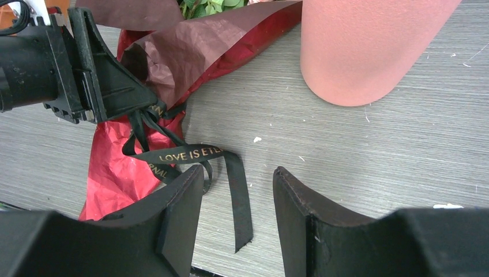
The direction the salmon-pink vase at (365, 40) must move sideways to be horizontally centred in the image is left.
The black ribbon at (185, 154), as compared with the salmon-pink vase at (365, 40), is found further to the left in the image.
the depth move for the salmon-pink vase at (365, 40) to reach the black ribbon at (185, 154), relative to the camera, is farther
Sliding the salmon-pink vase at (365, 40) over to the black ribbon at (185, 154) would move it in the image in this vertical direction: down.
